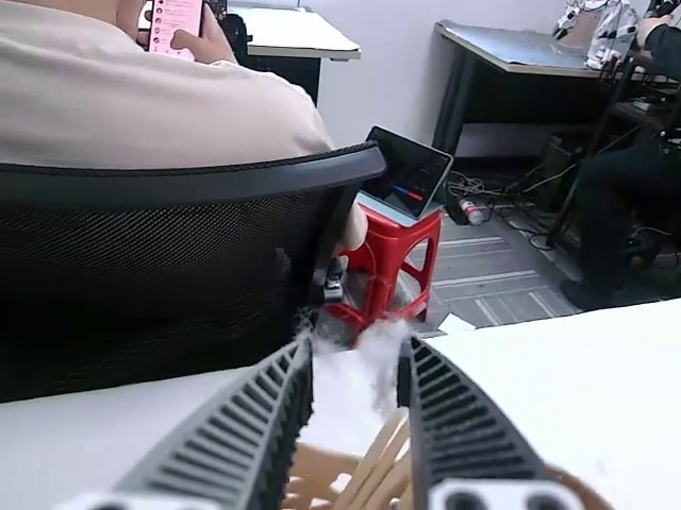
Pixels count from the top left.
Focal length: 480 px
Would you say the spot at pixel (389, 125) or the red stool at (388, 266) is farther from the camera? The spot at pixel (389, 125)
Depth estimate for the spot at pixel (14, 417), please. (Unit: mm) Approximately 380 mm
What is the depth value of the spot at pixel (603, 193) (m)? Approximately 1.782 m
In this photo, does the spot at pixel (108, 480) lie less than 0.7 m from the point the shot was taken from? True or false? True
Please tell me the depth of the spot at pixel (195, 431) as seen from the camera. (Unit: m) Approximately 0.092 m
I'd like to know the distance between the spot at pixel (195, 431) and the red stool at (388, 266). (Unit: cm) Approximately 125.4 cm
